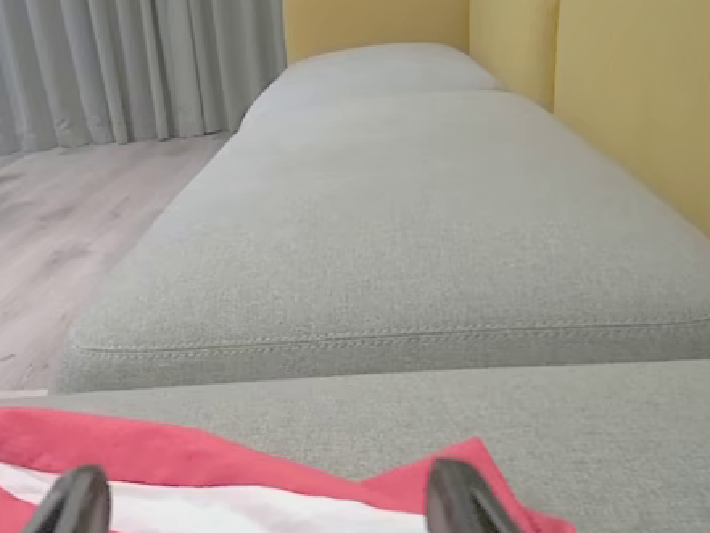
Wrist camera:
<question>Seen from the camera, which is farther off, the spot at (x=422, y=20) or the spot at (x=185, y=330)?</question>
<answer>The spot at (x=422, y=20)</answer>
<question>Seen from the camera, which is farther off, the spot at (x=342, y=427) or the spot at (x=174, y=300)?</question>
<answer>The spot at (x=174, y=300)</answer>
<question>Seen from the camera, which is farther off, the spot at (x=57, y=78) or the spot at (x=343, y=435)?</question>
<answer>The spot at (x=57, y=78)</answer>
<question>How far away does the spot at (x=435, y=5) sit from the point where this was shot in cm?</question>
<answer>264.9 cm</answer>
